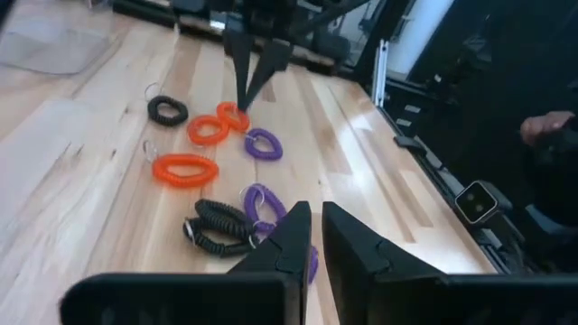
Turn the image upside down: which of the orange-red coiled keychain at pixel (x=173, y=159) or the black spring keychain at pixel (x=223, y=219) would now appear lower? The orange-red coiled keychain
For someone standing across from the camera and looking straight back at it, is the purple spring keychain at pixel (x=274, y=154) to the left or right of the black coil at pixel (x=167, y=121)? Left
Which half of the picture would contain the orange-red coiled keychain at pixel (x=173, y=159), left or right, after a flip that keeps the top and bottom edges where they are? Right
To widen the gap between the orange-red coiled keychain at pixel (x=173, y=159) and the purple spring keychain at pixel (x=274, y=154) by moving only the orange-red coiled keychain at pixel (x=173, y=159), should it be shoved left or right in the image? Left
I want to add a text label beside the black coil on its side facing the gripper. Should it go to the left or right of the black coil? Right
If y increases upward from the bottom of the image, is the y of the black spring keychain at pixel (x=223, y=219) minus the y of the orange-red coiled keychain at pixel (x=173, y=159) positive or negative? Negative
